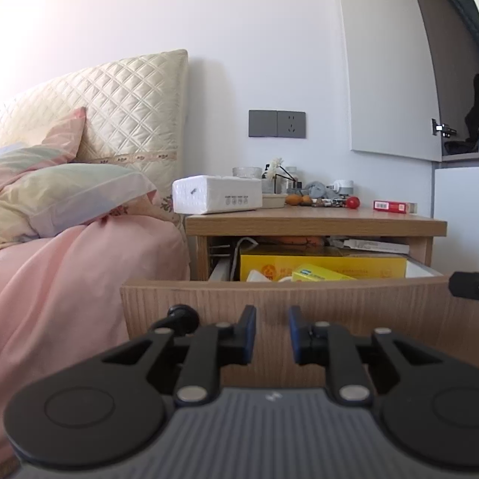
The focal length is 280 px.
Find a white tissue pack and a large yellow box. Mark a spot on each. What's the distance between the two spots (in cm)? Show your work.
White tissue pack: pixel (202, 194), depth ≈ 39.2 cm
Large yellow box: pixel (276, 263), depth ≈ 38.7 cm
Offset in the image plane ≈ 14.9 cm
Depth offset = 39.2 - 38.7 = 0.5 cm
Distance = √(offset in the image plane² + depth offset²) = √(14.9² + 0.5²) = 14.9 cm
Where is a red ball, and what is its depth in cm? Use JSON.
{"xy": [353, 202], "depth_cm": 60.3}
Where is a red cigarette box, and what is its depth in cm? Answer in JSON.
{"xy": [386, 205], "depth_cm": 54.2}
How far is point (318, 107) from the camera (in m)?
0.768
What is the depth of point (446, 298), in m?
0.182
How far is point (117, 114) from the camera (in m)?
0.585
